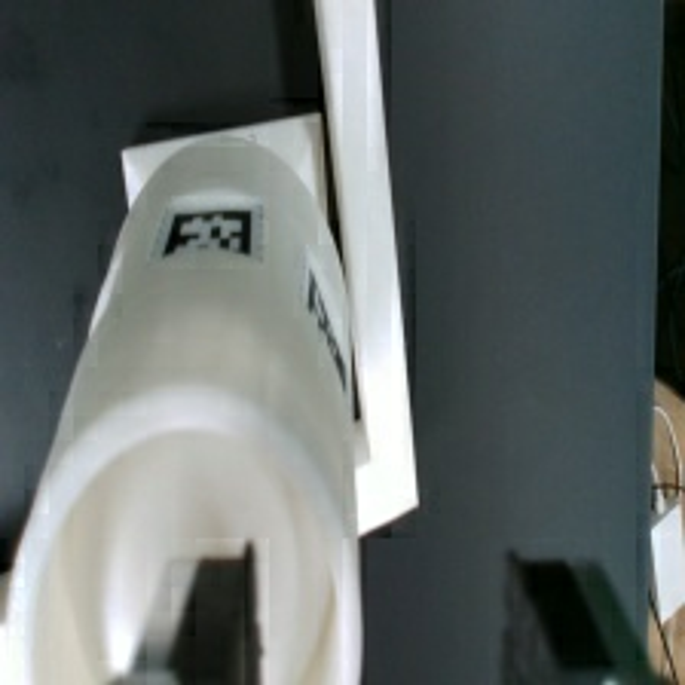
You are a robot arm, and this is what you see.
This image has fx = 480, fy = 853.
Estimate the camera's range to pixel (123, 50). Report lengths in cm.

20.6 centimetres

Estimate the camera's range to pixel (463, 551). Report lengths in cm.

27.4 centimetres

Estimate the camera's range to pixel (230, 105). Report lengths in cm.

21.6 centimetres

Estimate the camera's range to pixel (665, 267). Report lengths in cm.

104.9 centimetres

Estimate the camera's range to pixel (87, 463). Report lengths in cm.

8.8 centimetres

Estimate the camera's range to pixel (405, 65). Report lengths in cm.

22.5 centimetres

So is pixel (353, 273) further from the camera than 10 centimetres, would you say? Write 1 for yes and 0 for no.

1

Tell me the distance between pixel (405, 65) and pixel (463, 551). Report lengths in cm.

15.3 centimetres

